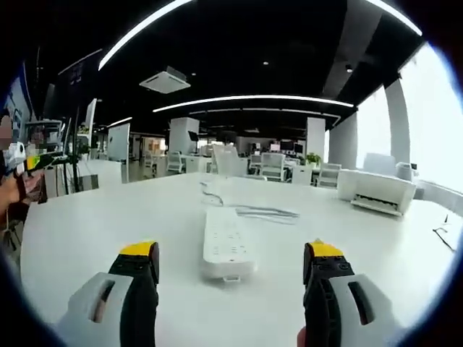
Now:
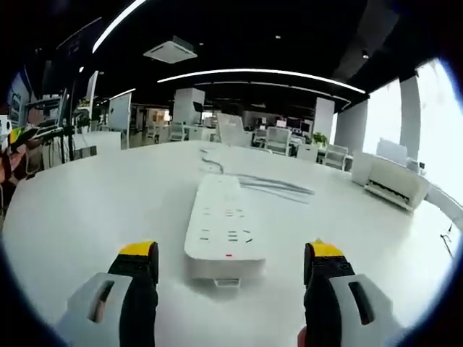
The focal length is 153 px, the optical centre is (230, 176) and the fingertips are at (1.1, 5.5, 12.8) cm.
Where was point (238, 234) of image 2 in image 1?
[238, 248]
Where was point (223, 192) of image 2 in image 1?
[225, 222]
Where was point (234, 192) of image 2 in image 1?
[232, 221]
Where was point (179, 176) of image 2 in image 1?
[183, 209]
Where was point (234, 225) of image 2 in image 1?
[235, 243]
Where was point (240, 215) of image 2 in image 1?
[239, 236]
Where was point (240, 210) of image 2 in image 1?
[238, 233]
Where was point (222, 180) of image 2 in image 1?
[222, 211]
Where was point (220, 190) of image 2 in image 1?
[221, 220]
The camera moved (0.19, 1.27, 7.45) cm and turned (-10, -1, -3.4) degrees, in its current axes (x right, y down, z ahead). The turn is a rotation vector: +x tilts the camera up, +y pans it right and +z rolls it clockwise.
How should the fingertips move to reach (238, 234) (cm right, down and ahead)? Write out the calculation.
In image 1: (238, 248)
Lens distortion: too large to triangulate
Depth by eye ≈ 12.8 cm
Right of the camera ≈ 0.7 cm
Down from the camera ≈ 5.2 cm
From the fingertips = (right, down, depth) - fingertips = (0.7, 5.2, 12.8) - (1.1, 5.5, 12.8) = (-0.4, -0.3, 0.0) cm
Between the fingers? yes
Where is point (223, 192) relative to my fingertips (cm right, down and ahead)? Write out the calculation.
In image 1: (225, 222)
Lens distortion: small
Without the rotation = (225, 222) rotated by (10, 1, 3.4) degrees = (226, 194)
Disparity in x = 226 - 223 = 3 px, too small to triangulate
Depth by eye ≈ 21.4 cm
Right of the camera = (x - centre x) × depth / focal length = (223 - 230) × 21.4 / 153 = -1.0 cm
Down from the camera = (y - centre y) × depth / focal length = (192 - 176) × 21.4 / 153 = 2.2 cm
From the fingertips = (right, down, depth) - fingertips = (-1.0, 2.2, 21.4) - (1.1, 5.5, 12.8) = (-2.1, -3.3, 8.6) cm
Between the fingers? no
